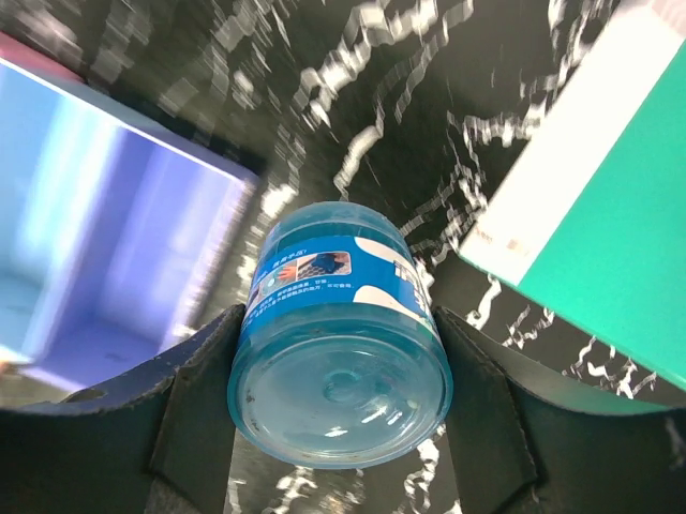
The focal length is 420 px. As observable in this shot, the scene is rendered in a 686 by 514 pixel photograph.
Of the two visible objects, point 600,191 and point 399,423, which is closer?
point 399,423

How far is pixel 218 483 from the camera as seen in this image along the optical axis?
4.10 inches

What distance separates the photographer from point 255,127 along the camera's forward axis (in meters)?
0.302

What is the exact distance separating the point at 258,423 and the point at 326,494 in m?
0.298

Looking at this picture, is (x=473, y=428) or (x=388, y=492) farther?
(x=388, y=492)

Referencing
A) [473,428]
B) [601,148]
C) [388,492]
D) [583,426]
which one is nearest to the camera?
[583,426]

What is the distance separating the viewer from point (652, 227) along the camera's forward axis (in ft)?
1.004

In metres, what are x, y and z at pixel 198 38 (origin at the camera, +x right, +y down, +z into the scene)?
(-0.103, -0.156, 0.290)

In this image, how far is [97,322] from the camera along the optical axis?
12.52 inches

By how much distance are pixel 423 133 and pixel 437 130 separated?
10 millimetres

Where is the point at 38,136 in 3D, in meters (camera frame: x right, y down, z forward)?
(-0.213, -0.086, 0.285)

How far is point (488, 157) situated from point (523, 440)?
26.4 centimetres

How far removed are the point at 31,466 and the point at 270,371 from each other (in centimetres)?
6.2

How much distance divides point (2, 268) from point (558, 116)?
42.0cm

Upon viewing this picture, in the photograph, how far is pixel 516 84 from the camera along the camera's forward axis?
0.291 metres

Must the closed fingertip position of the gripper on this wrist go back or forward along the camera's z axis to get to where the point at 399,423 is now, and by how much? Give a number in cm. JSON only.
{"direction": "back", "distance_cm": 2.9}

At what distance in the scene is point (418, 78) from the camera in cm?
29.2

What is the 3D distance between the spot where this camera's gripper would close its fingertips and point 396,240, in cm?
3.4

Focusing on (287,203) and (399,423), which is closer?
(399,423)

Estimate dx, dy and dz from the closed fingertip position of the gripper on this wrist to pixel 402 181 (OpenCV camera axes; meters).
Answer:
(0.042, -0.078, 0.159)

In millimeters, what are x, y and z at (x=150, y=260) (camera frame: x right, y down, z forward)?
(-150, -1, 319)

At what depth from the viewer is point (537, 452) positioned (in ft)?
0.219

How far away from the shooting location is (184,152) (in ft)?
0.779

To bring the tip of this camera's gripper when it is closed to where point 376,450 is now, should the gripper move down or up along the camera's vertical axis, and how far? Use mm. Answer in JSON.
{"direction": "down", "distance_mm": 37}

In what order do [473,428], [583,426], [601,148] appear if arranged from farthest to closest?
[601,148]
[473,428]
[583,426]

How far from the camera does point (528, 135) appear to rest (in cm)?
29.8

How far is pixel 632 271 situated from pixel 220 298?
31.7 cm
